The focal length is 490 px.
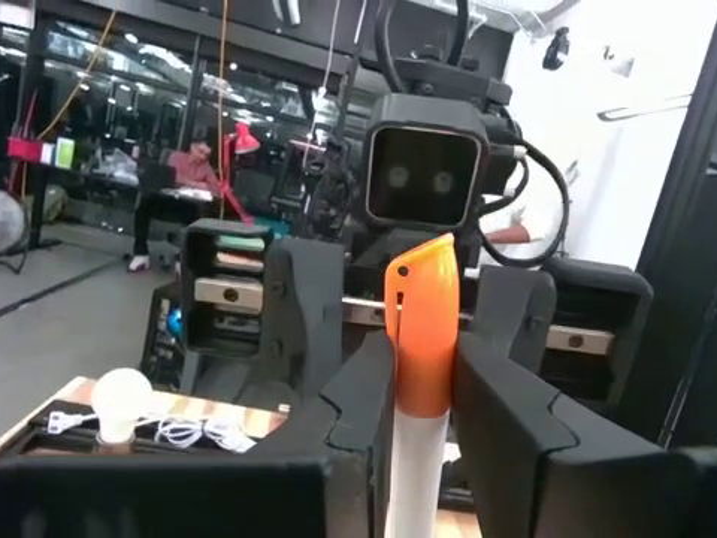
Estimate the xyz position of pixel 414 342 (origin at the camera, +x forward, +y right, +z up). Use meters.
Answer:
(0.096, 0.011, -0.015)

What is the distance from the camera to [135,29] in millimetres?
4076

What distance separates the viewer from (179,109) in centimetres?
414.0

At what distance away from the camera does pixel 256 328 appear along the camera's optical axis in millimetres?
211

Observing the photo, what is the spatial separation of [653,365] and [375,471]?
303.6cm

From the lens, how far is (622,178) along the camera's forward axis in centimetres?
366.6

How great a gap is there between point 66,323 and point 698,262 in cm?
361.7

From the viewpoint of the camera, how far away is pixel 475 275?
19.3cm

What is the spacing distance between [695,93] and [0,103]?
15.514 feet

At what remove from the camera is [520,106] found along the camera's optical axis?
4655 mm

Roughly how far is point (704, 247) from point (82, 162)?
169.42 inches

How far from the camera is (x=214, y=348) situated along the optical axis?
0.205 meters

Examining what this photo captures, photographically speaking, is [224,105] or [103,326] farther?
[224,105]

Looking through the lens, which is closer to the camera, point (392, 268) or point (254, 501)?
point (254, 501)

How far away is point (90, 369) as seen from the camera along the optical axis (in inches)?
98.93

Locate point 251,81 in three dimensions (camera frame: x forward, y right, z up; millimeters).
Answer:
(4279, -928, 1637)

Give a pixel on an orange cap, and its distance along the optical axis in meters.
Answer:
(420, 336), 0.096 meters

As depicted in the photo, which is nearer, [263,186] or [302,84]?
[263,186]
